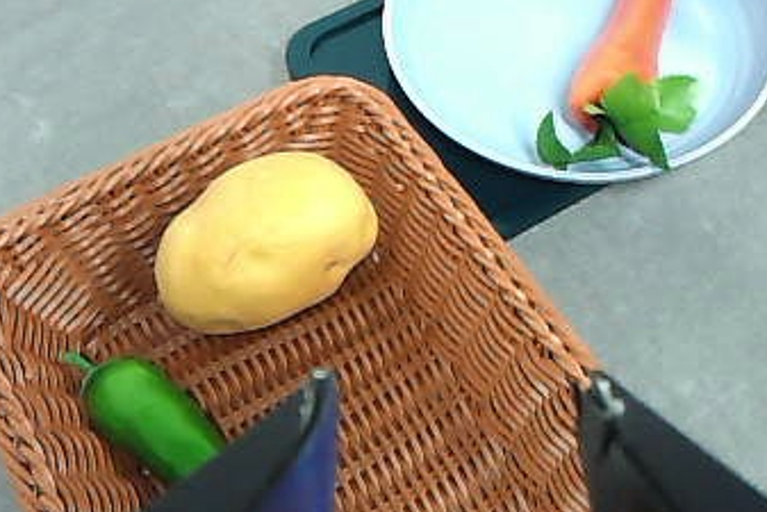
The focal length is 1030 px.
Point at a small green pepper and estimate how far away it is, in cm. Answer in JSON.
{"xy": [149, 413], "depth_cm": 39.4}
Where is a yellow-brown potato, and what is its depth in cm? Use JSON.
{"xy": [265, 242], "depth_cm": 40.5}
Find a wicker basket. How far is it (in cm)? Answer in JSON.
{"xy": [469, 401], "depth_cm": 43.3}
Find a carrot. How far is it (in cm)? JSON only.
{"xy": [627, 32], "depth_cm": 50.8}
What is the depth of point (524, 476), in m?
0.414
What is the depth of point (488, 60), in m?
0.542
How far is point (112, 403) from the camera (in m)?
0.398
